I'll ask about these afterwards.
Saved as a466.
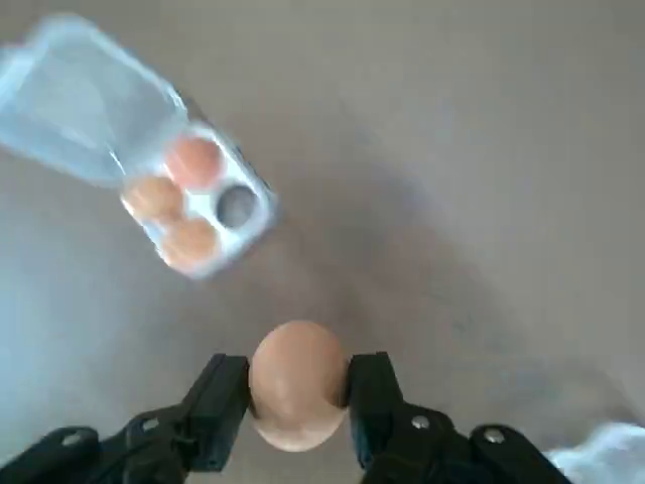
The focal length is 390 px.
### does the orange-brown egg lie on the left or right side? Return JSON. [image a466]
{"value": "left"}

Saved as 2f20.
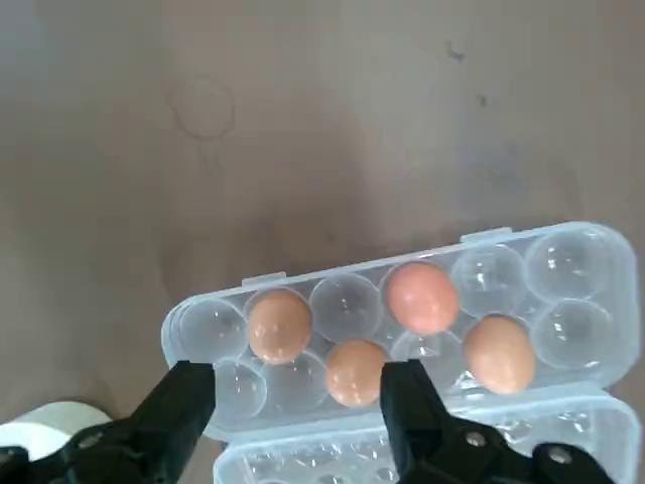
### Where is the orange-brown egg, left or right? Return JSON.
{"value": "right"}

